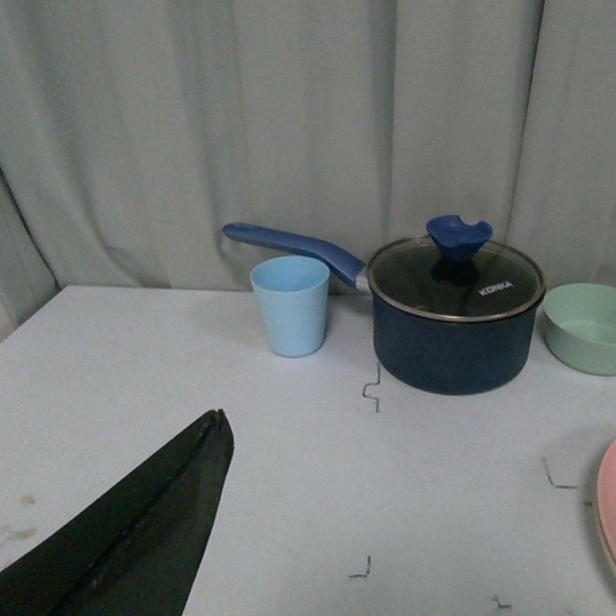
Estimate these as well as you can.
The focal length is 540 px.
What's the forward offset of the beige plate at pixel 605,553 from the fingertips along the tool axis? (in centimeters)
13.5 centimeters

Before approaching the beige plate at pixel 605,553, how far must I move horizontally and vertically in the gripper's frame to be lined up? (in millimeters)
Right 130 millimeters, down 238 millimeters

